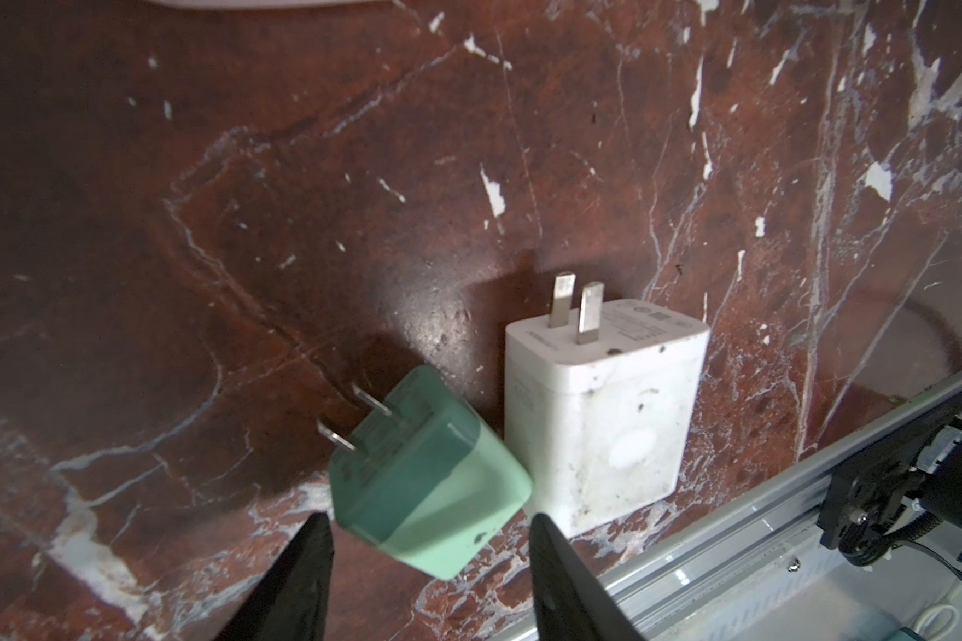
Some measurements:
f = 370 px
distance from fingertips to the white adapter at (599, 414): 5 cm
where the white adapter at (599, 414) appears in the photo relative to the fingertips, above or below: above
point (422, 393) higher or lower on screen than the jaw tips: higher
